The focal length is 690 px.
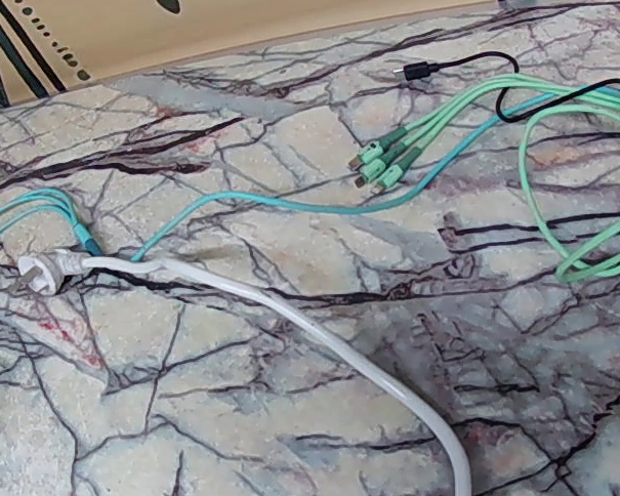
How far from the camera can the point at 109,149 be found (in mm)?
503

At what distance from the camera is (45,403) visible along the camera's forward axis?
0.37 metres

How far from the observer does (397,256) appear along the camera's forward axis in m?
0.36

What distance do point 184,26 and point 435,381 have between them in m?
0.38

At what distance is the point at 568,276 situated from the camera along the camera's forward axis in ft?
1.02

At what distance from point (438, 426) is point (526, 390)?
0.04 meters

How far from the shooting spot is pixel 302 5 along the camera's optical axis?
51.9 cm

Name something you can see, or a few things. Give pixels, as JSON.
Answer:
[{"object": "teal cable", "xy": [265, 201]}, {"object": "white cord", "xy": [409, 402]}]

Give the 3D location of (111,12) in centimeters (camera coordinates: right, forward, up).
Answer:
(-16.8, 54.4, 19.9)

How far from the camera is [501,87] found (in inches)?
15.67

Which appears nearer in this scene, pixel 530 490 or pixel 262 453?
pixel 530 490

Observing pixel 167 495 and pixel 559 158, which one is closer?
pixel 167 495

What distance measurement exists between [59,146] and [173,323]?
23.5 centimetres

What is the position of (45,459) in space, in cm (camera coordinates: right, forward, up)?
(-14.4, 34.6, -11.7)

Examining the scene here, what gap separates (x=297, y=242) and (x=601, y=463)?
204 millimetres

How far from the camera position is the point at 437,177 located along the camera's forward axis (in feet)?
1.25

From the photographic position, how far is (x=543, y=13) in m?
0.44

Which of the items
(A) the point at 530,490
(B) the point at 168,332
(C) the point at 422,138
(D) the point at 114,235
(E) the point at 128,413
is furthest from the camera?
(D) the point at 114,235
